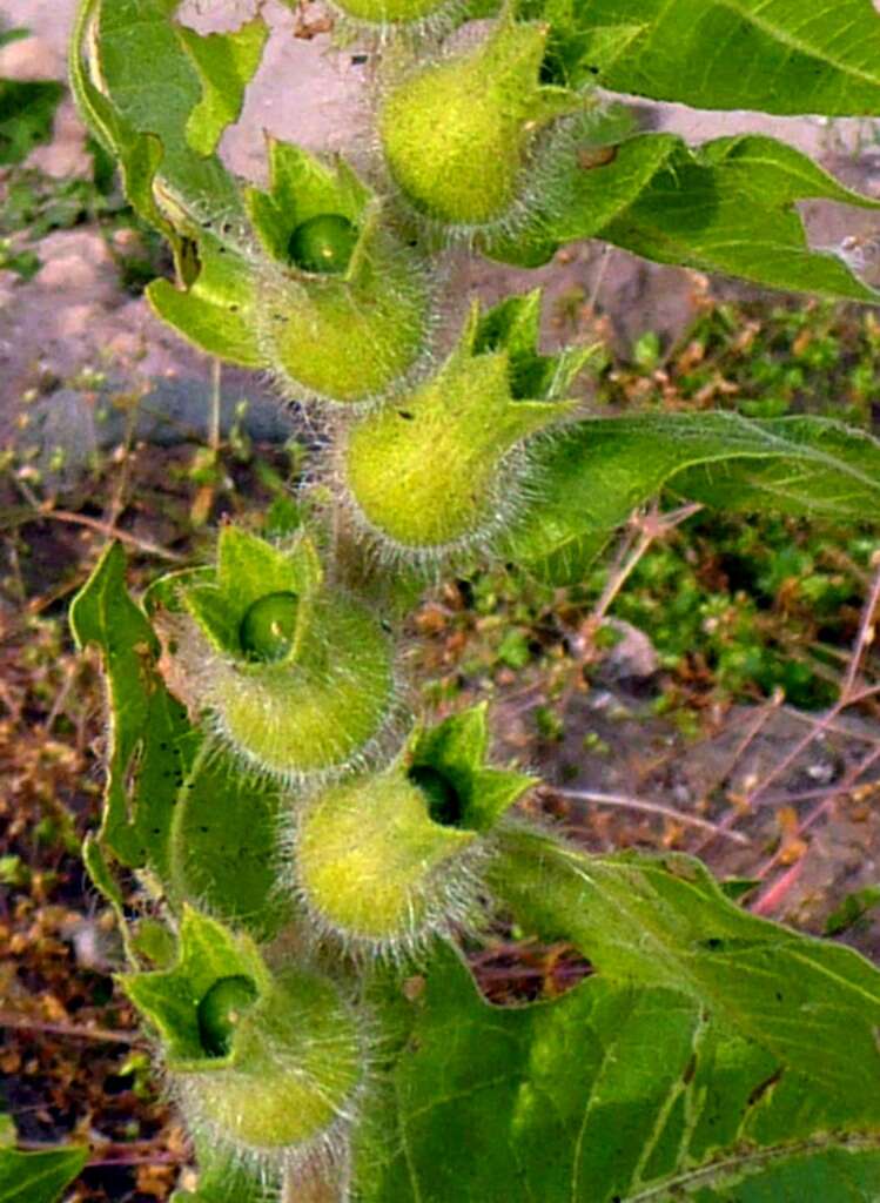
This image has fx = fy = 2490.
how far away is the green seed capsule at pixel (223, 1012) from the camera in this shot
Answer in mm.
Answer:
204
